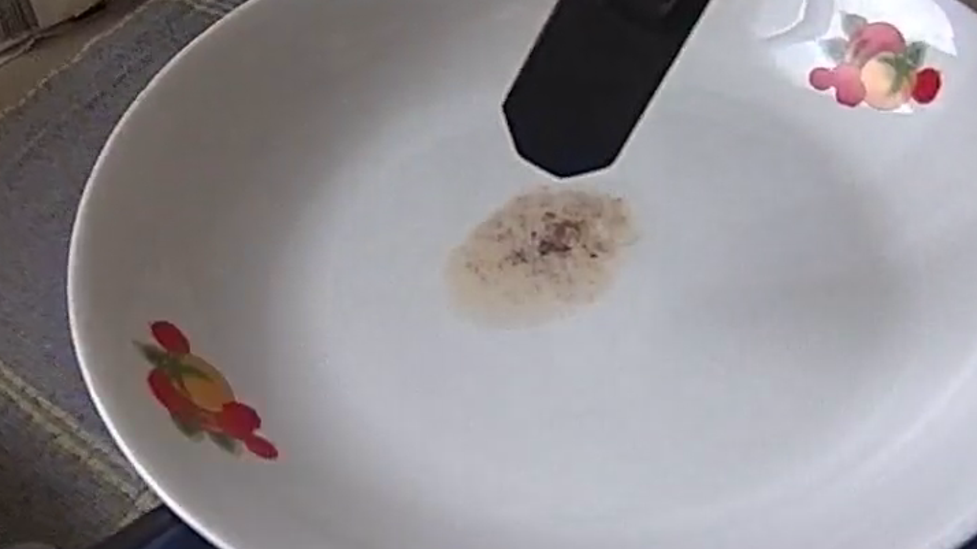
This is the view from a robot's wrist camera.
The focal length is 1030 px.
Operator: Do you know how wide the brown stain located at <545, 256> is in mm? Just the number.
Robot: 36
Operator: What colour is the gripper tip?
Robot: The gripper tip is black.
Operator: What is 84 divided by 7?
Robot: It's 12.
Operator: what is distance of the brown stain located at <545, 256> to the camera
Give it in mm. Just the number.
Robot: 185
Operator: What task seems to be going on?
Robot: It looks like a dirty plate is about to be cleaned.
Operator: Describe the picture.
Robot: A black gripper tip hovers over a white plate with fruit decorations and a brownish smudge in the middle, resting on a greyish cloth surface.
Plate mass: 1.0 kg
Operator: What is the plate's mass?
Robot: The plate's mass is 1.0 kg.
